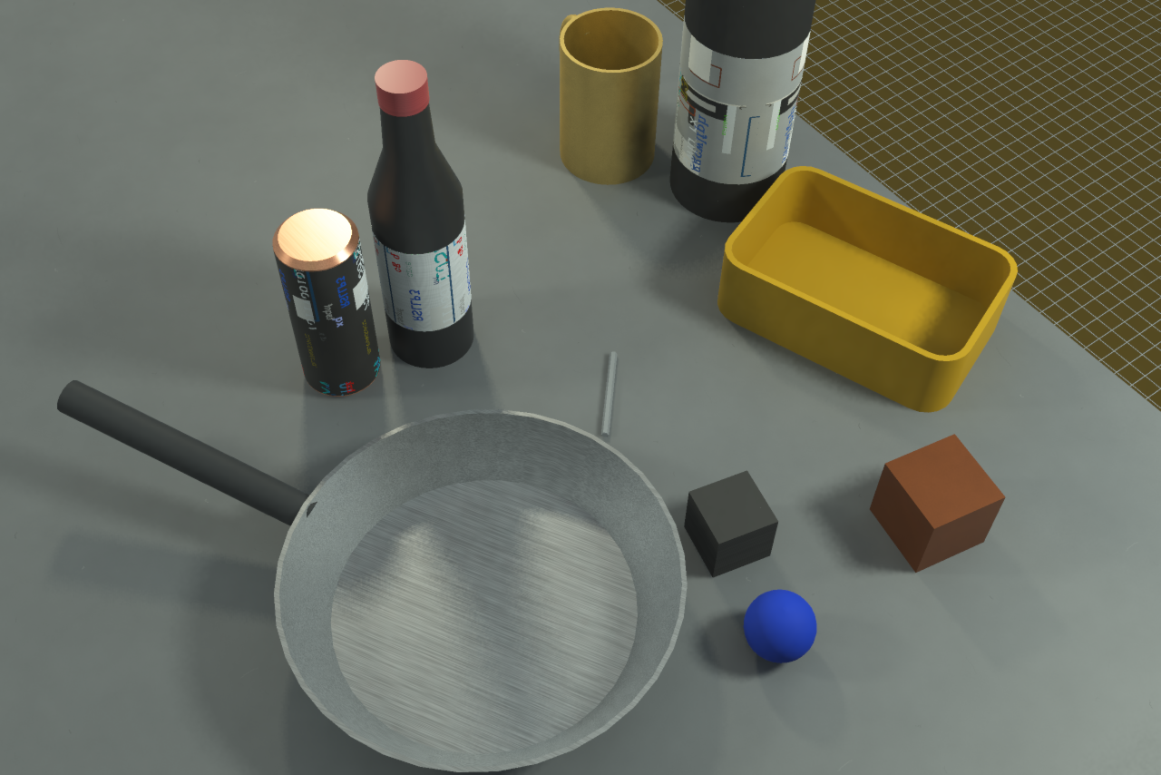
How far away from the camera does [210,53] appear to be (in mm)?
1133

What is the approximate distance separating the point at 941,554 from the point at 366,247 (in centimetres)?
47.0

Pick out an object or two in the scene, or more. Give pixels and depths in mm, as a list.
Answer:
- bin (868, 281): 977 mm
- block (935, 502): 801 mm

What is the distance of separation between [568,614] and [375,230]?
0.879 feet

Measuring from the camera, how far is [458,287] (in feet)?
2.88

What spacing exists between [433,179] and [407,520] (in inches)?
8.49

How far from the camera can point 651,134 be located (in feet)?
3.37

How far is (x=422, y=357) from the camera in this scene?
0.92m

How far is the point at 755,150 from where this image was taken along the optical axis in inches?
37.81

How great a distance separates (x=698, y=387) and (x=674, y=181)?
192 millimetres

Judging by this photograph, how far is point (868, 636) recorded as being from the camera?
80.3 cm

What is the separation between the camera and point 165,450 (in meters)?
0.81

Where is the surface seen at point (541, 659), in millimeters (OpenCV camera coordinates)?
(-23, 161, 787)

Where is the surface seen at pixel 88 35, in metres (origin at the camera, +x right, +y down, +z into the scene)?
(-0.425, -0.303, 1.146)

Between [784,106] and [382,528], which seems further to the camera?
[784,106]

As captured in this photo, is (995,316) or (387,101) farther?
(995,316)

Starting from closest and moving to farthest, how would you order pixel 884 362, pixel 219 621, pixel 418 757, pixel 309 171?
1. pixel 418 757
2. pixel 219 621
3. pixel 884 362
4. pixel 309 171

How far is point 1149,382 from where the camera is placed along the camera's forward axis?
74.84 inches
